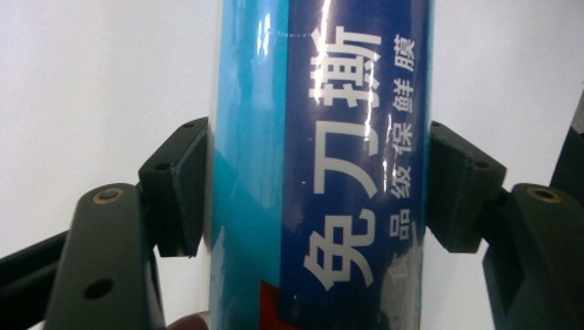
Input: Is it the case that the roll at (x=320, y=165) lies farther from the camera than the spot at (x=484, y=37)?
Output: no
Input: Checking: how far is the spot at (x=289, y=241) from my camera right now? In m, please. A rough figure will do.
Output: Estimated at 0.07 meters.
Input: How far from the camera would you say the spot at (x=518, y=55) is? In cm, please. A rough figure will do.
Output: About 20 centimeters from the camera.
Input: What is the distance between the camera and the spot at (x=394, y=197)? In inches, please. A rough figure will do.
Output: Approximately 3 inches.
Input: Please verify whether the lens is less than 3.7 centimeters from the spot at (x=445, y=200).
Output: no
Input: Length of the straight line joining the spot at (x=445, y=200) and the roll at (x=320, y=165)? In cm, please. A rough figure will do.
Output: It comes to 4 centimeters.
